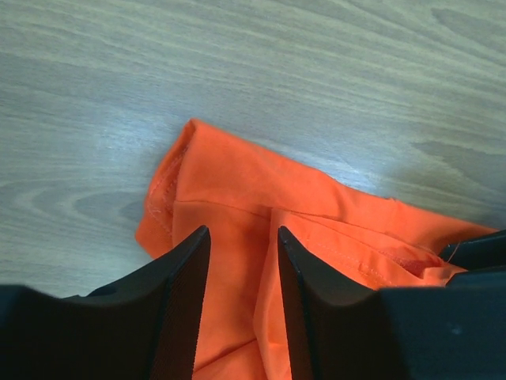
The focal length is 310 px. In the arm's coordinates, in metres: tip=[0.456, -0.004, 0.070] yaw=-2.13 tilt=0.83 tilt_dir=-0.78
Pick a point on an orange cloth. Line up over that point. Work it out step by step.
Orange cloth: at (218, 181)
Going straight down, the gripper lands at: (230, 221)
Error right in the picture ~ -0.007 m
Error up in the picture ~ 0.024 m
Picture right, in the arm's axes = (cos(yaw), sin(yaw)) = (cos(-2.13), sin(-2.13)) = (-0.531, -0.848)
Picture up, in the arm's axes = (-sin(yaw), cos(yaw)) = (0.848, -0.531)
Move = error right * picture right + error up * picture up = -0.007 * (-0.531, -0.848) + 0.024 * (0.848, -0.531) = (0.024, -0.007) m
Target = tip + move = (0.456, -0.004) + (0.024, -0.007) = (0.480, -0.011) m
Length of the move = sqrt(0.024**2 + (-0.007)**2) = 0.025 m
Already lined up (within 0.02 m)? 0.025 >= 0.02, so no
